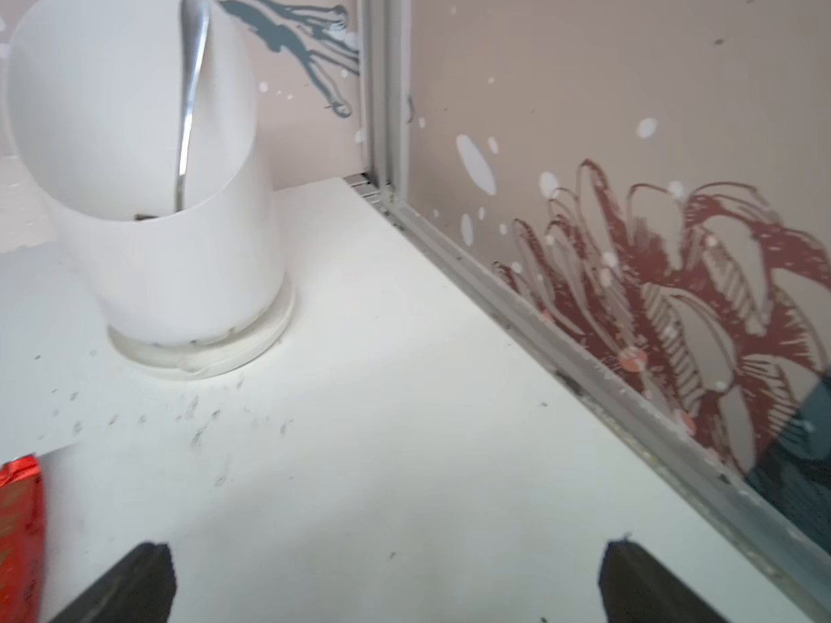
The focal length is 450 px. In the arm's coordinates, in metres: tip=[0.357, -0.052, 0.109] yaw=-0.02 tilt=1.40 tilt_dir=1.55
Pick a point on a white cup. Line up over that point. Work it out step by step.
White cup: pixel (185, 272)
Where the gripper would land: below the picture
Gap right in the picture ≈ -0.099 m
Gap up in the picture ≈ 0.146 m
Picture right, in the arm's axes = (cos(yaw), sin(yaw)) = (cos(-0.02), sin(-0.02)) = (1.000, -0.020)
Picture up, in the arm's axes = (-sin(yaw), cos(yaw)) = (0.020, 1.000)
Move = gap right × picture right + gap up × picture up = -0.099 × (1.000, -0.020) + 0.146 × (0.020, 1.000) = (-0.096, 0.148) m
Goal = tip + move = (0.357, -0.052) + (-0.096, 0.148) = (0.261, 0.096) m
Length of the move = √((-0.096)² + 0.148²) = 0.176 m
Lined up already (within 0.02 m)? 0.176 ≥ 0.02, so no
